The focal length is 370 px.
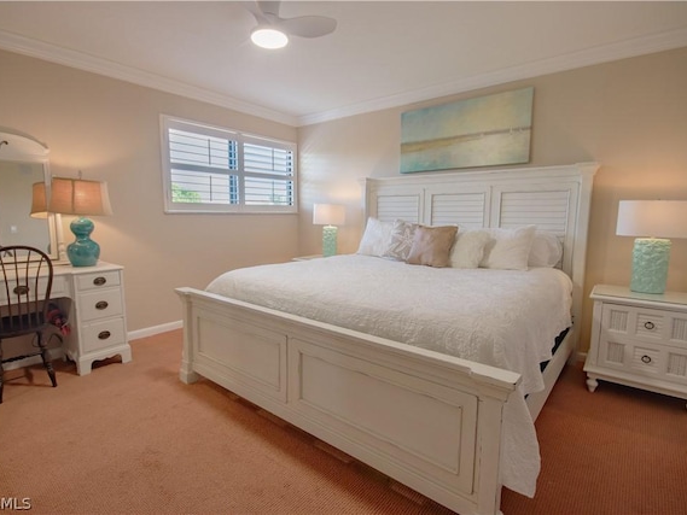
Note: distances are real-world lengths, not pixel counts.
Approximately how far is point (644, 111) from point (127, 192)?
4.17 m

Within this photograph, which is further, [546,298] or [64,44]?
[64,44]

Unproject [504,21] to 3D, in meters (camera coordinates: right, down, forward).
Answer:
(1.04, -1.54, 2.42)

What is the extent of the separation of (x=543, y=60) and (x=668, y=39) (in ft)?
2.45

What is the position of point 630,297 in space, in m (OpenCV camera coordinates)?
(1.84, 0.26, 2.42)

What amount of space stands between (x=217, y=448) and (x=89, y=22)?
9.12 feet

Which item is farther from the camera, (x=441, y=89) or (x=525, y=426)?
(x=441, y=89)

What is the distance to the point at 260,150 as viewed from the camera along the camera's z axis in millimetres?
4369

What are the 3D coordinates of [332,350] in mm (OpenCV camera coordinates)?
(-53, 442, 1744)

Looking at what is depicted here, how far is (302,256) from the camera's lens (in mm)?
4856

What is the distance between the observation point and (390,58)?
9.73ft

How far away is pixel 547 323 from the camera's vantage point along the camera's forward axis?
1956mm

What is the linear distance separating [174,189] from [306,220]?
5.63 ft

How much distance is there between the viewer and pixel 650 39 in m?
2.62

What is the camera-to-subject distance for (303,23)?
6.85ft

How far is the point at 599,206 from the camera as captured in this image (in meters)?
2.92

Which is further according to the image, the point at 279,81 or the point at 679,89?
the point at 279,81

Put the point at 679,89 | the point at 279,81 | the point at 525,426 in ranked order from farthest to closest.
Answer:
the point at 279,81, the point at 679,89, the point at 525,426

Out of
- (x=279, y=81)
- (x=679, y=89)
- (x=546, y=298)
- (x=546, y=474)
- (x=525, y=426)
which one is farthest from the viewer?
(x=279, y=81)

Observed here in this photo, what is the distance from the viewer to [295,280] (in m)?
2.24

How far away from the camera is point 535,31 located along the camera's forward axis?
256 centimetres

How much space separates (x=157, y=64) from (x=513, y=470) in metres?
3.67

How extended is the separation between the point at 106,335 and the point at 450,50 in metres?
3.44
